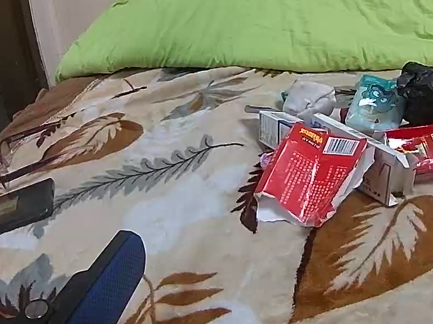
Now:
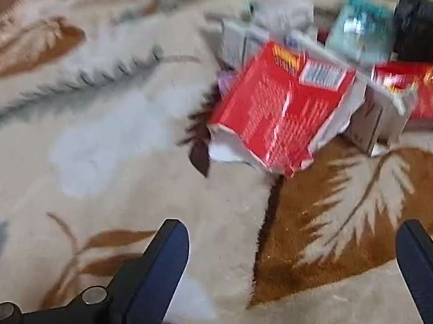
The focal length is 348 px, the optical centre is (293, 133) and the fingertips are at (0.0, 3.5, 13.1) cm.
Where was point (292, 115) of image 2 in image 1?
[319, 179]
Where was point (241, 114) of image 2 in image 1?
[279, 183]
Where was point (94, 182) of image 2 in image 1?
[163, 242]
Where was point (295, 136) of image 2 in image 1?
[322, 196]
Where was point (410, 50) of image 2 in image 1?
[416, 115]
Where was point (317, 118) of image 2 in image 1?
[338, 180]
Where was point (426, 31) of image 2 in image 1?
[425, 96]
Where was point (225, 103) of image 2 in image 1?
[266, 176]
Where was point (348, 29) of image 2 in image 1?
[362, 105]
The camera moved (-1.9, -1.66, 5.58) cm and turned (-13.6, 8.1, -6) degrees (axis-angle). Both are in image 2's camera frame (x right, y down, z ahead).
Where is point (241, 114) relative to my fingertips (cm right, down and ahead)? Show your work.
In image 1: (279, 183)
Lens distortion: small
With the camera's turn undone = (279, 183) rotated by (13.6, -8.1, 6) degrees = (228, 96)
Parallax in y = 96 - 114 = -18 px
Pixels from centre = 96 - 133 = -37 px
Depth = (focal length · move down - pixels from centre · move ahead) / parallax = (348 · (-1.66) - (-37) · 5.58) / (-18) = (-577.68 - (-206.46)) / (-18) = -371.22 / (-18) = 20.6 cm
Right of the camera = (x - centre x) · depth / focal length = (241 - 293) · 20.6 / 348 = -3.1 cm
Down from the camera = (y - centre y) · depth / focal length = (114 - 133) · 20.6 / 348 = -1.1 cm
Offset = (right, down, depth) - fingertips = (-3.1, -1.1, 20.6) - (0.0, 3.5, 13.1) = (-3.1, -4.6, 7.5) cm
Between the fingers? no
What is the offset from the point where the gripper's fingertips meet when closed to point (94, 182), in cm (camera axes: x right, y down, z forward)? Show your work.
In image 1: (163, 242)
Lens distortion: too large to triangulate
Depth by eye ≈ 17.8 cm
Right of the camera ≈ -11.6 cm
Down from the camera ≈ 2.9 cm
Offset = (right, down, depth) - fingertips = (-11.6, 2.9, 17.8) - (0.0, 3.5, 13.1) = (-11.6, -0.6, 4.7) cm
Between the fingers? no
